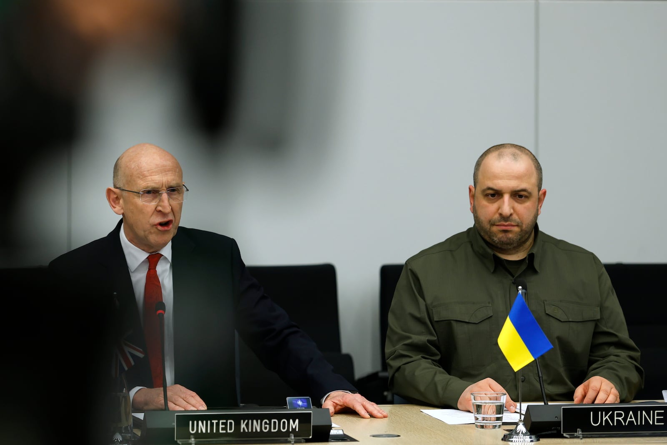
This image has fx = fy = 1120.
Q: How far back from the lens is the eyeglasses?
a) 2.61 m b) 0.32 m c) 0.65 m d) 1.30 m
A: a)
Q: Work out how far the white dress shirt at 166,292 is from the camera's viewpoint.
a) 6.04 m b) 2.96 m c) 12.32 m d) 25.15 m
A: b)
